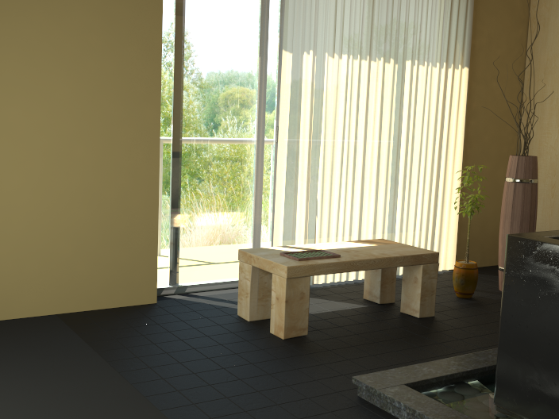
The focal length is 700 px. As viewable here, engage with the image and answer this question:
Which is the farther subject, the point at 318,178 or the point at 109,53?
the point at 318,178

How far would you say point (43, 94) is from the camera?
384cm

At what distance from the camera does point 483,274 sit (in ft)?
18.7

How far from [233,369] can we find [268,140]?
204 centimetres

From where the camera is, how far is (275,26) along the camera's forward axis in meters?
4.83

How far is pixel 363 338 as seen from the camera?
12.7ft

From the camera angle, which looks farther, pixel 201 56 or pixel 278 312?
pixel 201 56

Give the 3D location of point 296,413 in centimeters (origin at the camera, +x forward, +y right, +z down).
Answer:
(285, 7, 82)

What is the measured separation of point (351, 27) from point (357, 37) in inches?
3.5

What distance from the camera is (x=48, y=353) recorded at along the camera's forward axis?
3389mm

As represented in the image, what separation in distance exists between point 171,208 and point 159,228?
155 mm

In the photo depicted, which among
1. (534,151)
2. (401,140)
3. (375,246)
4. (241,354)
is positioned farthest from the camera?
(534,151)

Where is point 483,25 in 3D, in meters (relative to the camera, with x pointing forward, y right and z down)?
(5.65, 1.61, -1.46)

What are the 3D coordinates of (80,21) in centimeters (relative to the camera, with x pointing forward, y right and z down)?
(390, -112, -106)

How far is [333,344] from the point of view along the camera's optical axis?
12.3 feet

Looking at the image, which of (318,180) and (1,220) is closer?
(1,220)

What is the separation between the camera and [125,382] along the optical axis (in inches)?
121

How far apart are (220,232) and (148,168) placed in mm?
778

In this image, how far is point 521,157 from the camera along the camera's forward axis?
4.98 meters

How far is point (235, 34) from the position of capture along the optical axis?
4641 mm

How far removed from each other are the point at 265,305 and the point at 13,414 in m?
1.74

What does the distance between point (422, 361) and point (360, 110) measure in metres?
2.07

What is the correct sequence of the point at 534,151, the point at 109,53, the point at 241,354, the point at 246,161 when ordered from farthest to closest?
the point at 534,151, the point at 246,161, the point at 109,53, the point at 241,354
